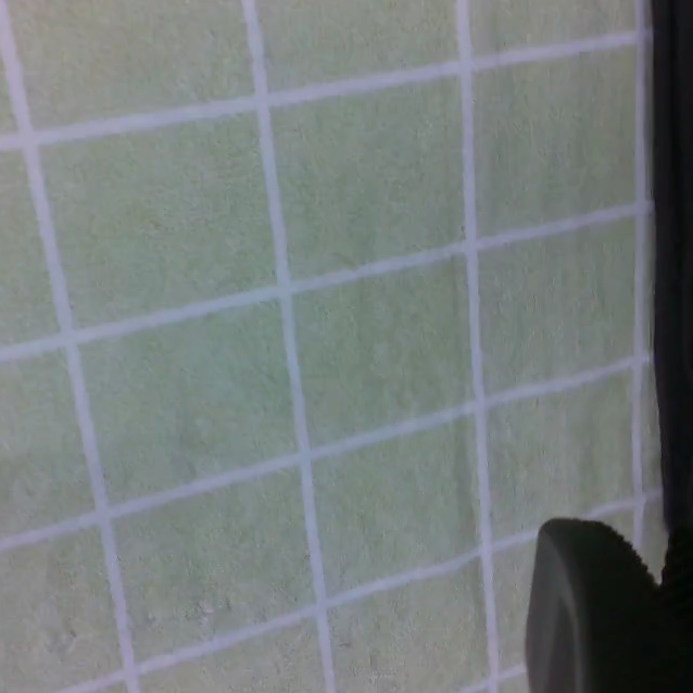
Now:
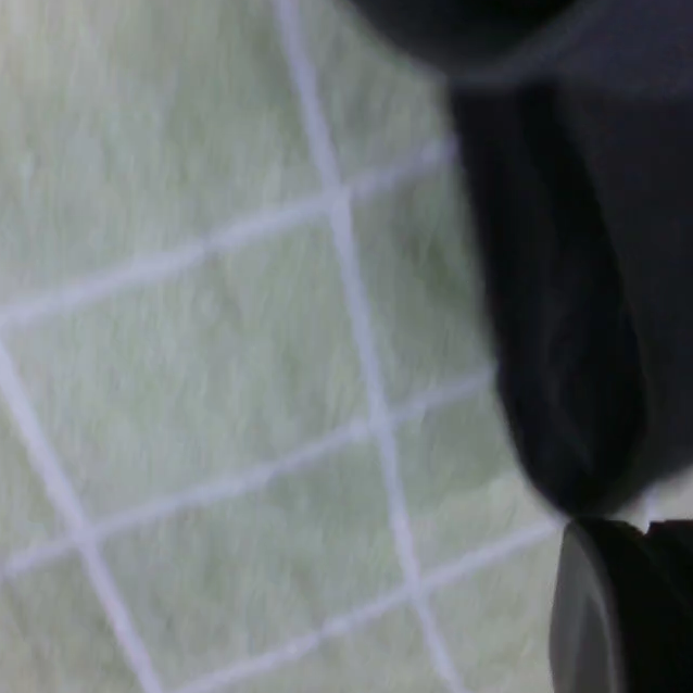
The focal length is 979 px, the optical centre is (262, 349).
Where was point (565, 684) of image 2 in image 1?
on the gripper
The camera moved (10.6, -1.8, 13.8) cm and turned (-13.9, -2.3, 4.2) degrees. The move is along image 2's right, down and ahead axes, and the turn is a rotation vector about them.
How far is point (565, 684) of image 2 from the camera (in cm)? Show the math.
In image 1: it moves with the camera, so can't triangulate
Depth: about 11.1 cm
